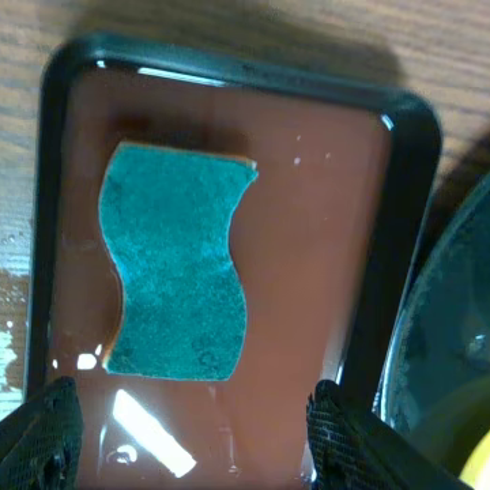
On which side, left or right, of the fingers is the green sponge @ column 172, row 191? Left.
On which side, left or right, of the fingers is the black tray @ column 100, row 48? Left.
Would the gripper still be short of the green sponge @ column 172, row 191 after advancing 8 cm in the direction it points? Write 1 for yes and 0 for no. 1
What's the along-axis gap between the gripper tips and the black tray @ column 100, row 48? About 14 cm.
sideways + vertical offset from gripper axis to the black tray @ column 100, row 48 4 cm left / 6 cm up.
